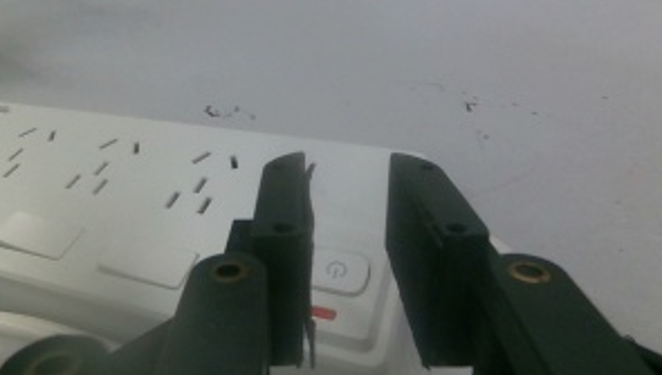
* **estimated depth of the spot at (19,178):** 18.1 centimetres.
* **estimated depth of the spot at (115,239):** 15.5 centimetres.
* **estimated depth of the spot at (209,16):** 34.2 centimetres.
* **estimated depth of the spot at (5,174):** 18.3 centimetres.
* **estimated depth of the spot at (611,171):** 19.9 centimetres.
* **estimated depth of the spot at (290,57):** 29.0 centimetres.
